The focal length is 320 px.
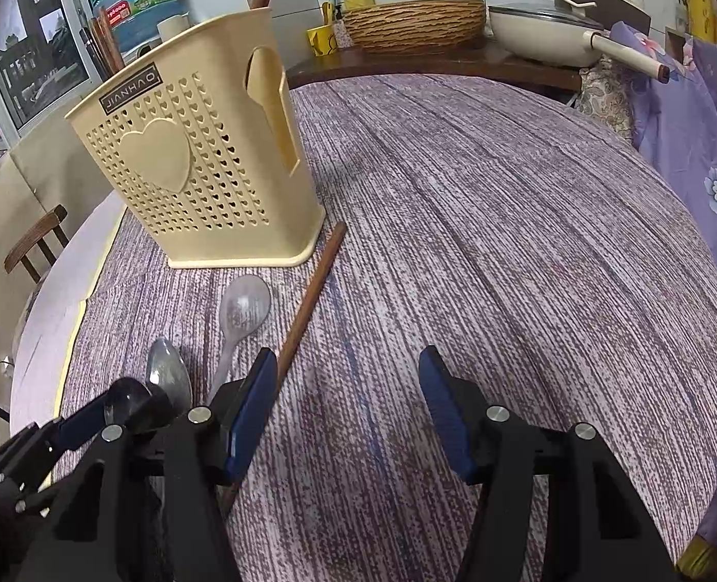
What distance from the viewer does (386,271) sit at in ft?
0.606

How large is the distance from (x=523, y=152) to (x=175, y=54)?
0.910ft

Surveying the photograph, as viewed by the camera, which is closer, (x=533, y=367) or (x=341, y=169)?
(x=533, y=367)

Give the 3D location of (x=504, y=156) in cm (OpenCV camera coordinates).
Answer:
(13.2, -11.8, 24.2)

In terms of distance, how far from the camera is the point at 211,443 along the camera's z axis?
0.228 feet

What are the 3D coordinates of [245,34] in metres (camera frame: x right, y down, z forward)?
(-0.051, -0.117, 0.102)

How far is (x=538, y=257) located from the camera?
6.66 inches

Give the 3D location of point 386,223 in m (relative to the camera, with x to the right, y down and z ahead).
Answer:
(0.019, -0.046, 0.211)

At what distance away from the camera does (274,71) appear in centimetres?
13.8

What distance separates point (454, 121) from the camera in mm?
299

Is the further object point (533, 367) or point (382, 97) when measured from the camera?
point (382, 97)

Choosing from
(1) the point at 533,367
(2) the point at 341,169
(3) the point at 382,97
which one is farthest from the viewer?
(3) the point at 382,97

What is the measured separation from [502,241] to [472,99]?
0.898 ft

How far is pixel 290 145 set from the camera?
0.172 m

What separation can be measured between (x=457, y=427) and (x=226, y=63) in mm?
159

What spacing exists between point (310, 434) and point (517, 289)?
13.0 cm

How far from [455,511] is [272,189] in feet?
0.584

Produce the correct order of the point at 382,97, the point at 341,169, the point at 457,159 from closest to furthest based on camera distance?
the point at 457,159, the point at 341,169, the point at 382,97

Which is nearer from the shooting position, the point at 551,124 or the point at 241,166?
the point at 241,166

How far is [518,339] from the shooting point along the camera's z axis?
0.142m

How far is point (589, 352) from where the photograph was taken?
0.416ft

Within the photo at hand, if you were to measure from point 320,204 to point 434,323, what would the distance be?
0.421 feet

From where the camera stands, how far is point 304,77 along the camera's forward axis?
648 mm
